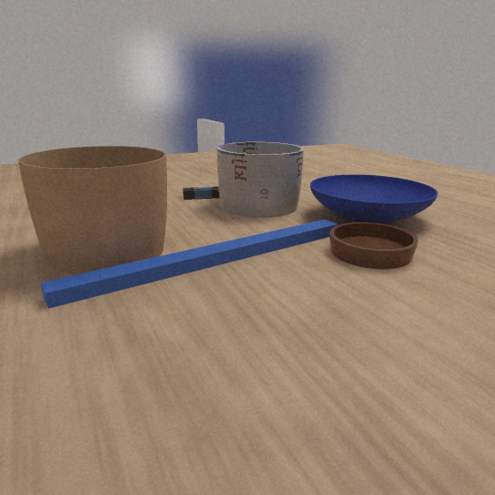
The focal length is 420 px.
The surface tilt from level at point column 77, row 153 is 90 degrees.
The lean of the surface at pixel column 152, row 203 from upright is 3 degrees.
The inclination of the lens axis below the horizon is 21 degrees.
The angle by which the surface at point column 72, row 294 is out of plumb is 0 degrees.
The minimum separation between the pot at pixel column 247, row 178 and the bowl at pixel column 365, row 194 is 1.3 centimeters.
